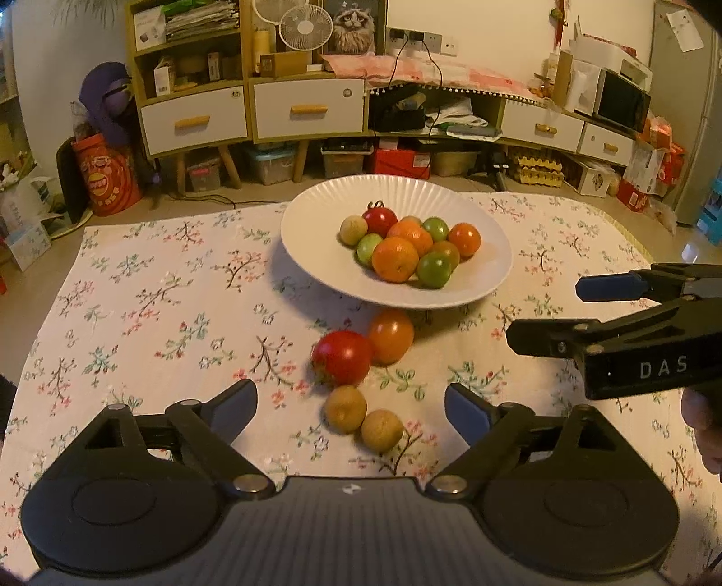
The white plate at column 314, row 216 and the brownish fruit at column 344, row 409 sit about eight inches from each other.
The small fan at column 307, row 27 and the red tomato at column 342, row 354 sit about forty-six inches from each other.
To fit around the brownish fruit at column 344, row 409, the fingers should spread one inch.
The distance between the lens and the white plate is twelve inches.
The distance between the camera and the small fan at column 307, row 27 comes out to thirty-three inches.
